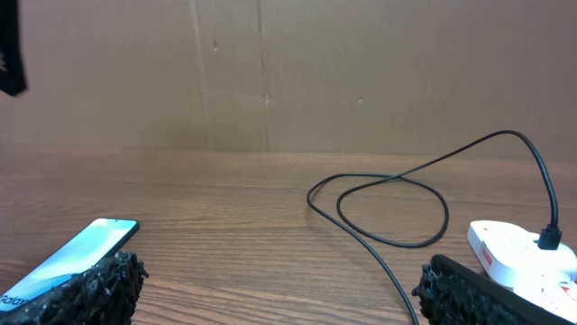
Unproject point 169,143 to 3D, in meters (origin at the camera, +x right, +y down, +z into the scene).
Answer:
(-0.280, -0.043, 0.698)

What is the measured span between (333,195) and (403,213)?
0.109 metres

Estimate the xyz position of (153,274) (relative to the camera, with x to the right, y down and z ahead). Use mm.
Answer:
(-155, 133, 340)

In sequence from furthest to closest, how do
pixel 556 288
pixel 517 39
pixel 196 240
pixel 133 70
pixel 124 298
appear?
pixel 133 70, pixel 517 39, pixel 196 240, pixel 556 288, pixel 124 298

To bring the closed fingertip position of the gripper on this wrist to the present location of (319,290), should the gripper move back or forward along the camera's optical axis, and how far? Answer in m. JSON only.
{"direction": "forward", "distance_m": 0.213}

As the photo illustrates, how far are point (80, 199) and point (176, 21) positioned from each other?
1.253 feet

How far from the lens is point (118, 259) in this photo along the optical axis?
84 millimetres

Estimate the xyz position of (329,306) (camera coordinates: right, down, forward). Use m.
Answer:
(0.043, 0.144, 0.289)

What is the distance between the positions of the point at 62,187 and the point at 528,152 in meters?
0.888

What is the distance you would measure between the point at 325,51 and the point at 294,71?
71mm

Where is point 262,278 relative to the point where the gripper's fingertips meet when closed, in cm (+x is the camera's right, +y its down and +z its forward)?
(-2.6, 9.6, 23.1)

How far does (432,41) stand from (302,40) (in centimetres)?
23.1

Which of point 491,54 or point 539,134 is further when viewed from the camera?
point 539,134

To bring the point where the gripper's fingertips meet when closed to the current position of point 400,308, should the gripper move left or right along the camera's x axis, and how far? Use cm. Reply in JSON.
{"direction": "right", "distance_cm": 11.2}

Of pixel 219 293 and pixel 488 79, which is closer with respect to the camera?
pixel 219 293

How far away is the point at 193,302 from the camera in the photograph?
0.302m

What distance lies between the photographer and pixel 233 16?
0.560 meters

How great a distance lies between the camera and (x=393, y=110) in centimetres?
57.1

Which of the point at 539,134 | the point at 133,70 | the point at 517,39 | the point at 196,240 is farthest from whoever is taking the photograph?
the point at 133,70

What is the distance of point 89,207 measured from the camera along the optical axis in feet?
1.584

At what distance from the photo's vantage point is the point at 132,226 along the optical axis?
412mm

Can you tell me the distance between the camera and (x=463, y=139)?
22.27 inches

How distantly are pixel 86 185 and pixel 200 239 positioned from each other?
0.319 metres

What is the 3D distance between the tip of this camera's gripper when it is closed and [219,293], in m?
0.251

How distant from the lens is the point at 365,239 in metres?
0.374

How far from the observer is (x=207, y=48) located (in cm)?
59.3
